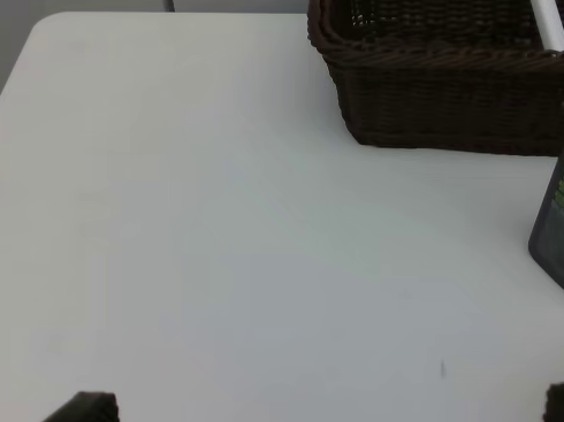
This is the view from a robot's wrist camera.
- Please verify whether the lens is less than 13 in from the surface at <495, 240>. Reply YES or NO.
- NO
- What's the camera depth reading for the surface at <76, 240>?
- 19.4 in
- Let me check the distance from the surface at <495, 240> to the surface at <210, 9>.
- 15.3 in
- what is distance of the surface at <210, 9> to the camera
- 28.2 in
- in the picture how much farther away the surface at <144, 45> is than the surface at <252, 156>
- 4.0 in
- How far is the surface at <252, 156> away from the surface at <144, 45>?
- 7.1 in
